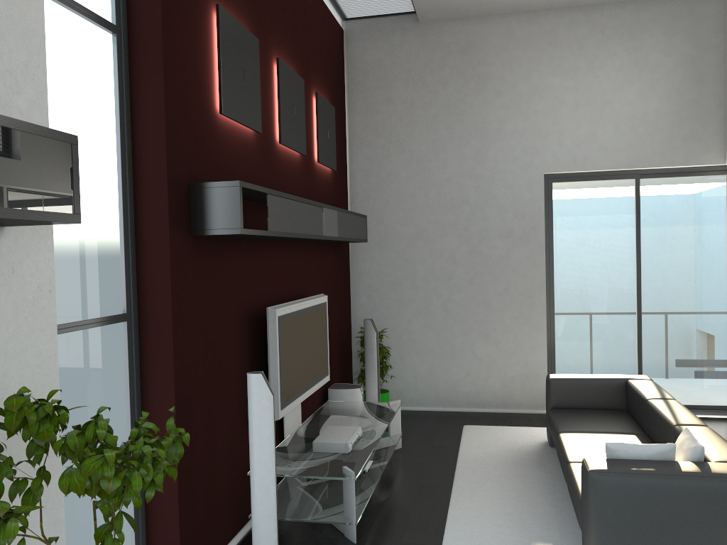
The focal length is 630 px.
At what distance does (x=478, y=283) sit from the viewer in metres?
7.21

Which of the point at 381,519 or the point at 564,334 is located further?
the point at 564,334

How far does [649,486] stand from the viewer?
3.30m

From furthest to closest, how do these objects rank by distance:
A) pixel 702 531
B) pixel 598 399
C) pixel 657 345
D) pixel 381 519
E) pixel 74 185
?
pixel 657 345
pixel 598 399
pixel 381 519
pixel 702 531
pixel 74 185

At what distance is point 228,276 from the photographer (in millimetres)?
4095

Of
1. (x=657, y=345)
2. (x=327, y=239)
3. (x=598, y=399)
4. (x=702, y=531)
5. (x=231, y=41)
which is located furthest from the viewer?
(x=657, y=345)

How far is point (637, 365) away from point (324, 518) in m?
4.42

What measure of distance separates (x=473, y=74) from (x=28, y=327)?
19.5 feet

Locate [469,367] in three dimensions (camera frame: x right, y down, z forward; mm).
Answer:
(1225, 1094, 7266)

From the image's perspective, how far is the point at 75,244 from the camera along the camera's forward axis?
2932 millimetres

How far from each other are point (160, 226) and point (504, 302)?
15.4ft

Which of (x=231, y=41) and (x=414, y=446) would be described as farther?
(x=414, y=446)

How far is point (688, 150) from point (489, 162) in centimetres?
208

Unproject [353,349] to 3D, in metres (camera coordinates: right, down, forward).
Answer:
(-0.12, 0.92, 7.54)

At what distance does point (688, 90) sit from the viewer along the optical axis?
6697 mm

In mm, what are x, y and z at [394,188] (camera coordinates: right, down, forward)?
(362, -985, 7375)

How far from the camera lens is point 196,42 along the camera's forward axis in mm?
3705

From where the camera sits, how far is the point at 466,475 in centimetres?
517

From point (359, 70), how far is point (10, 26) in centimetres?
549

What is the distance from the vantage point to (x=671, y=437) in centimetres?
423

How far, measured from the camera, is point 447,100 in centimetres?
722

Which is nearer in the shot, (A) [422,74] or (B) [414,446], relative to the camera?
(B) [414,446]

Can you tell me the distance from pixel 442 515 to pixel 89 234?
301 centimetres
